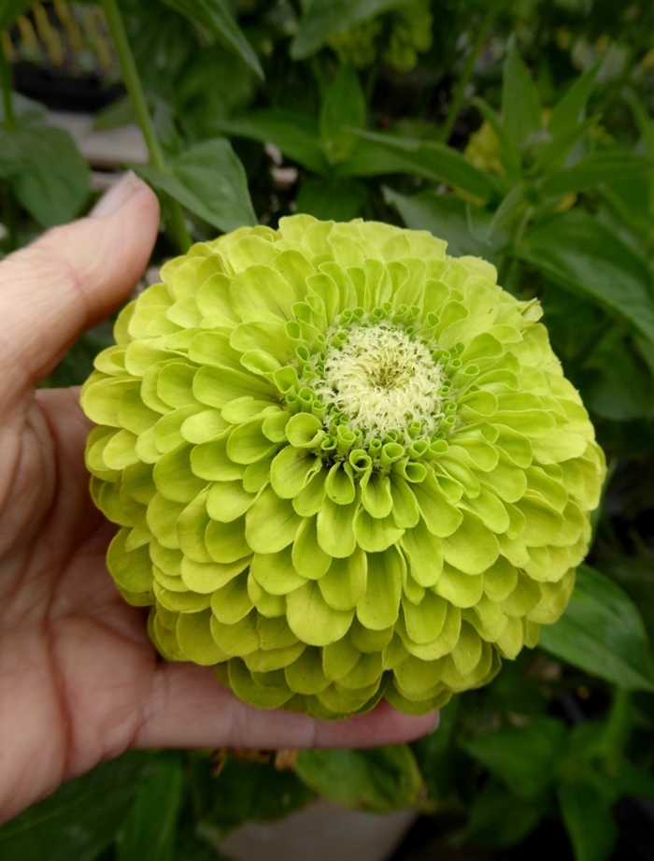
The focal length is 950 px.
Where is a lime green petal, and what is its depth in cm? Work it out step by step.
Position in the image: (382, 590)
Opposite edges: (374, 630), (390, 548)
Apparent size = √((390 - 374)² + (630 - 548)²) = 84 px
Physical size ≈ 1.7 cm
Distance from the camera = focal length · physical size / apparent size = 950 · 1.7 / 84 = 19.2 cm
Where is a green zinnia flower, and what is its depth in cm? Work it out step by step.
Position in the image: (340, 466)
Opposite edges: (120, 316), (557, 615)
Apparent size = √((557 - 120)² + (615 - 316)²) = 529 px
Physical size ≈ 11.0 cm
Distance from the camera = focal length · physical size / apparent size = 950 · 11.0 / 529 = 19.8 cm
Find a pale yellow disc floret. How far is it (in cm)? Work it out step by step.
Position in the image: (382, 382)
Opposite edges: (326, 355), (442, 411)
Apparent size = √((442 - 326)² + (411 - 355)²) = 129 px
Physical size ≈ 2.8 cm
Distance from the camera = focal length · physical size / apparent size = 950 · 2.8 / 129 = 20.6 cm
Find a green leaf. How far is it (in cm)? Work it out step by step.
Position in the image: (435, 163)
Opposite edges: (358, 132), (492, 189)
Apparent size = √((492 - 358)² + (189 - 132)²) = 146 px
Physical size ≈ 3.8 cm
Distance from the camera = focal length · physical size / apparent size = 950 · 3.8 / 146 = 24.7 cm
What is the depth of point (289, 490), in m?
0.188
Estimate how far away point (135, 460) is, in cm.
19.4
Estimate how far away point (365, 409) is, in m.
0.199
